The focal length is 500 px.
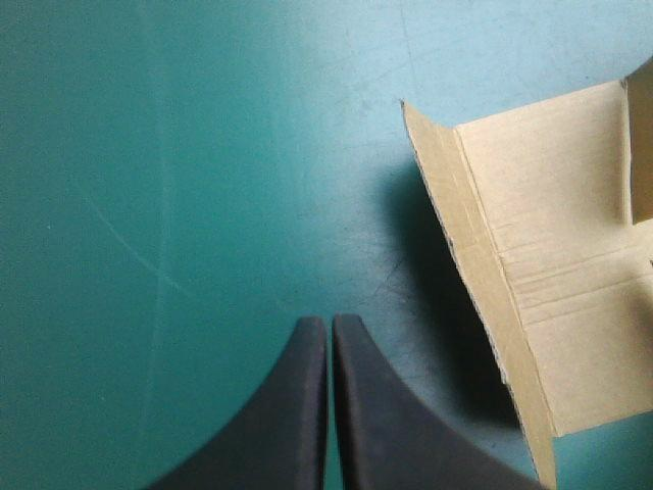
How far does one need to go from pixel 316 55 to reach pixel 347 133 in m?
0.051

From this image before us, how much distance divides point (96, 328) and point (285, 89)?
0.574 ft

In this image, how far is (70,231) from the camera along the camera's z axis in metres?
0.295

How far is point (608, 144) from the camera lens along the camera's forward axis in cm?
28.3

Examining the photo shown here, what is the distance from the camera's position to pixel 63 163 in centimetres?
30.0

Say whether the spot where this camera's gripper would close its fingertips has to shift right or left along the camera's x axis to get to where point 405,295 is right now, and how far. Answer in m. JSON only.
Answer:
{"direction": "right", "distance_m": 0.044}

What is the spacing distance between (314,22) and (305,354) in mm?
252

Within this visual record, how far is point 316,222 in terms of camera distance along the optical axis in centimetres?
28.9

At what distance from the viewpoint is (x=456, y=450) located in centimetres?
6.6

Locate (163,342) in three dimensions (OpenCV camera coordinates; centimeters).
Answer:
(-8.9, 6.9, 28.5)

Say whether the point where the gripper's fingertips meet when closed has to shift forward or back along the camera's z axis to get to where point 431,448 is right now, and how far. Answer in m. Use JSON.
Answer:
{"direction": "back", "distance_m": 0.054}

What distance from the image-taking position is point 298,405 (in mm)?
79

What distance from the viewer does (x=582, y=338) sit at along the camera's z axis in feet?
0.901

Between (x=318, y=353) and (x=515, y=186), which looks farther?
(x=515, y=186)

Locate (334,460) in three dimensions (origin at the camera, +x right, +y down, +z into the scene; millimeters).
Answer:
(6, 129, 272)

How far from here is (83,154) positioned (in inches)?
11.83

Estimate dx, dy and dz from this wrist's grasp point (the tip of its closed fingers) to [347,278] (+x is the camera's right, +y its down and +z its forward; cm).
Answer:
(1.2, 0.1, 16.5)

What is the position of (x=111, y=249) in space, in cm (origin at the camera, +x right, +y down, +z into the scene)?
(-12.2, 1.7, 29.3)

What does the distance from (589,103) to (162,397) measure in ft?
0.951

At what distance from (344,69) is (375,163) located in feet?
0.196

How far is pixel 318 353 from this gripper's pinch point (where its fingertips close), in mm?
23

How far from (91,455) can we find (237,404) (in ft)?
0.275

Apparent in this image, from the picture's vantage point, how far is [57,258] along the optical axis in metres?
0.294
